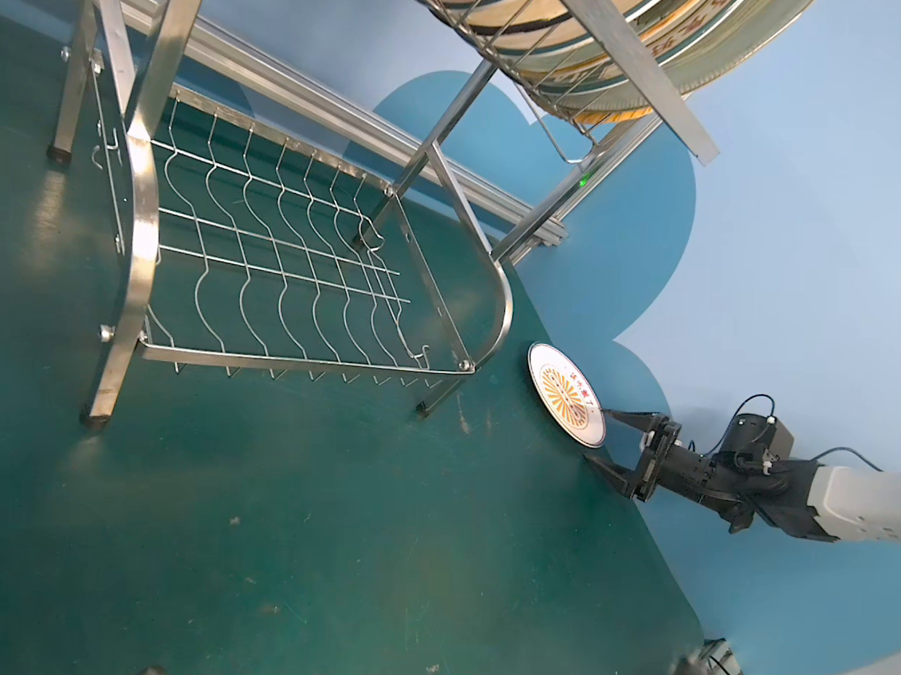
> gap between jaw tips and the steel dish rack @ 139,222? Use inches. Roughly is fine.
Estimated at 9 in.
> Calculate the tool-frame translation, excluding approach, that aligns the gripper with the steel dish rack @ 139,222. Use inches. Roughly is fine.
Move 5 in left and 2 in up.
